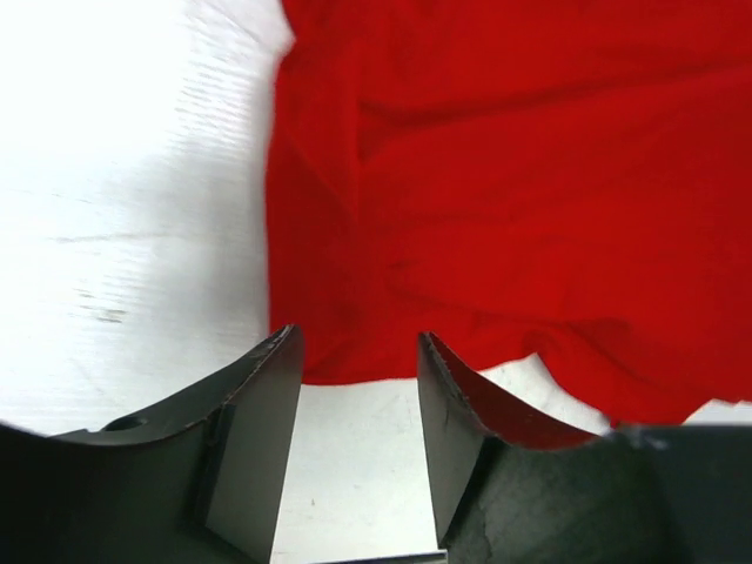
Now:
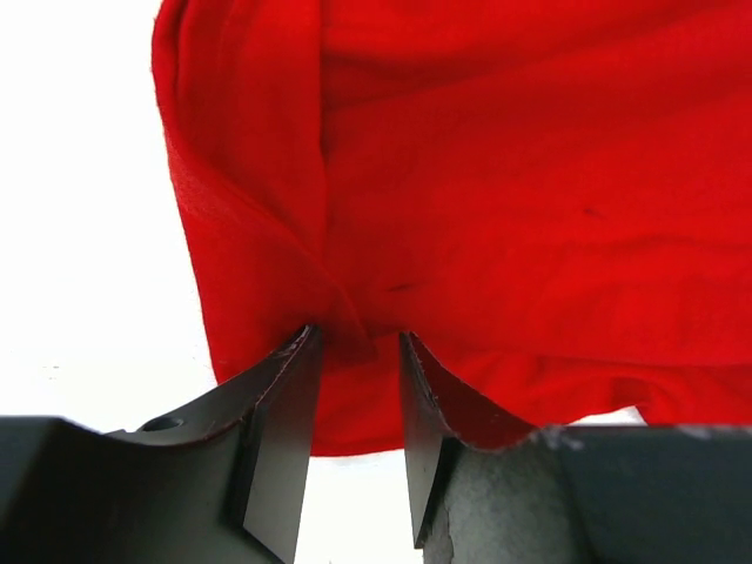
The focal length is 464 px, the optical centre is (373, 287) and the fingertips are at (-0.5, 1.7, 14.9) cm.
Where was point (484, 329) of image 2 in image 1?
[447, 294]
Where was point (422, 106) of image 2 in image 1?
[416, 144]
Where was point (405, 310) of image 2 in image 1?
[399, 280]
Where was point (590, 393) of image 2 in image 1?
[509, 343]
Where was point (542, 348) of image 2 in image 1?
[480, 307]
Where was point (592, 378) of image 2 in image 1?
[512, 332]
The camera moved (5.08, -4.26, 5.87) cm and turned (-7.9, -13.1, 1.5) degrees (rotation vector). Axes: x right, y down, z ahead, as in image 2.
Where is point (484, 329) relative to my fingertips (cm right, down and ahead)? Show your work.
Match in image 1: (447, 294)
Lens distortion: small
Corrected for the turn = (447, 294) rotated by (7.9, 13.1, -1.5) degrees = (563, 224)
Parallax in y = 224 - 329 = -105 px
Pixels from centre = 224 - 287 = -63 px
Depth = (focal length * move down - pixels from centre * move ahead) / parallax = (464 * (-4.26) - (-63) * 5.87) / (-105) = (-1976.64 - (-369.81)) / (-105) = -1606.83 / (-105) = 15.3 cm
Right of the camera = (x - centre x) * depth / focal length = (484 - 373) * 15.3 / 464 = 3.7 cm
Down from the camera = (y - centre y) * depth / focal length = (329 - 287) * 15.3 / 464 = 1.4 cm
Offset = (right, down, depth) - fingertips = (3.7, 1.4, 15.3) - (-0.5, 1.7, 14.9) = (4.2, -0.3, 0.4) cm
Between the fingers? maybe
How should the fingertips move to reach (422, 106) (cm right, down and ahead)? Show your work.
Match in image 1: (416, 144)
Lens distortion: small
Corrected for the turn = (416, 144) rotated by (7.9, 13.1, -1.5) degrees = (528, 58)
Parallax in x = 528 - 422 = 106 px
Pixels from centre = 528 - 373 = 155 px
Depth = (focal length * move right - pixels from centre * move ahead) / parallax = (464 * 5.08 - 155 * 5.87) / 106 = (2357.12 - 909.85) / 106 = 1447.27 / 106 = 13.7 cm
Right of the camera = (x - centre x) * depth / focal length = (422 - 373) * 13.7 / 464 = 1.4 cm
Down from the camera = (y - centre y) * depth / focal length = (106 - 287) * 13.7 / 464 = -5.3 cm
Offset = (right, down, depth) - fingertips = (1.4, -5.3, 13.7) - (-0.5, 1.7, 14.9) = (1.9, -7.0, -1.2) cm
Between the fingers? no
